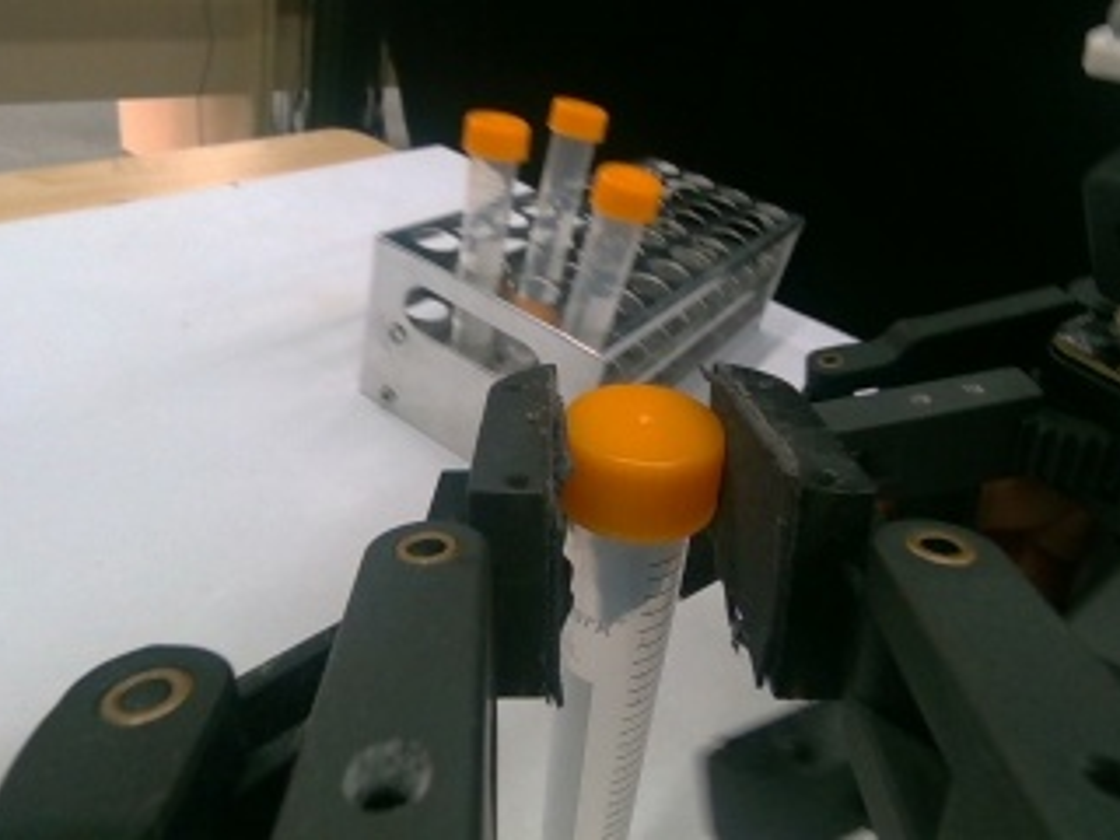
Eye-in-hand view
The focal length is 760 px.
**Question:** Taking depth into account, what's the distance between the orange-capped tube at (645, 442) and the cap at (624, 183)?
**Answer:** Around 15.4 centimetres

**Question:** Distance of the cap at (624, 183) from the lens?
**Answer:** Around 23.4 centimetres

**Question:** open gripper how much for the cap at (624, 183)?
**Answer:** Around 2.2 centimetres

